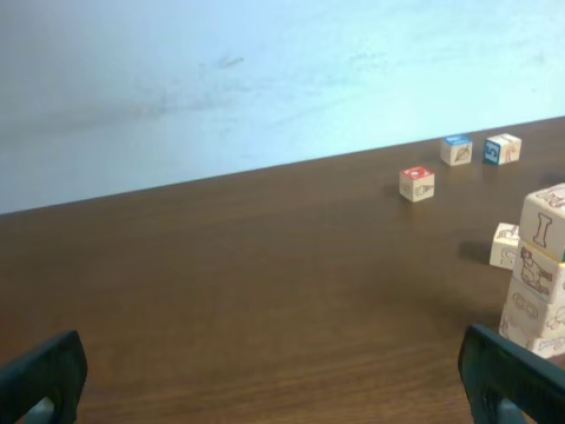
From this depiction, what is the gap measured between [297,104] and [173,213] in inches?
9.60

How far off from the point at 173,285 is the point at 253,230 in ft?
0.390

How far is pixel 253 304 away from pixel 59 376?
0.280m

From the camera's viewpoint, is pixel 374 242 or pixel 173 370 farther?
pixel 374 242

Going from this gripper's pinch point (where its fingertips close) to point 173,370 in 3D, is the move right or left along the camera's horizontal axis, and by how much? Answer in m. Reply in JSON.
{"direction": "left", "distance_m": 0.085}

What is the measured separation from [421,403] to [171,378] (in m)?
0.186

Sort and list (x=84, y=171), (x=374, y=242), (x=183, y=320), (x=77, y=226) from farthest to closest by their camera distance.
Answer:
1. (x=84, y=171)
2. (x=77, y=226)
3. (x=374, y=242)
4. (x=183, y=320)

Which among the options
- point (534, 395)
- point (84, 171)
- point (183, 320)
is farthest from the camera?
point (84, 171)

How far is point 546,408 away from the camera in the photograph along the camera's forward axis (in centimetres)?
6.7

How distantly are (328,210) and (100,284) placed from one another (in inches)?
11.05

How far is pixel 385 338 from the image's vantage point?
30.1cm

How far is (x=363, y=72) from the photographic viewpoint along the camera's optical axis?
55.9 cm

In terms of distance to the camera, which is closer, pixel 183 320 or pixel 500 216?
pixel 183 320

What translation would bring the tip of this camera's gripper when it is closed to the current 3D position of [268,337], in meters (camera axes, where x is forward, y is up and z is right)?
(0.225, -0.071, -0.009)

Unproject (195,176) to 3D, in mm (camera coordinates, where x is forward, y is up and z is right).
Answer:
(623, 59, -142)

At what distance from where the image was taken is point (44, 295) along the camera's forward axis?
422 mm

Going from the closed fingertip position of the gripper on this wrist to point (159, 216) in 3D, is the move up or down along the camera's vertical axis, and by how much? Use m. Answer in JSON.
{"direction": "up", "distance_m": 0.028}

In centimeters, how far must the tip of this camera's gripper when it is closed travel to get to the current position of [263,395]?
20.5

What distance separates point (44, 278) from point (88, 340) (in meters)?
0.152

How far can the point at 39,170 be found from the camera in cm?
60.0

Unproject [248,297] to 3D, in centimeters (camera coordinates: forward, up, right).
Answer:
(36.8, -8.2, -3.3)

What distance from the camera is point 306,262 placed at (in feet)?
1.314

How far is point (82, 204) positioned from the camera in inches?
24.41

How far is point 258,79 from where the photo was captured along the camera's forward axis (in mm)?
554

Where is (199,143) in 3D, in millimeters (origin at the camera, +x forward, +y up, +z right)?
(595, 107, -130)

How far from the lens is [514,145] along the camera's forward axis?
500 mm

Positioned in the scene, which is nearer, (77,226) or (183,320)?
(183,320)
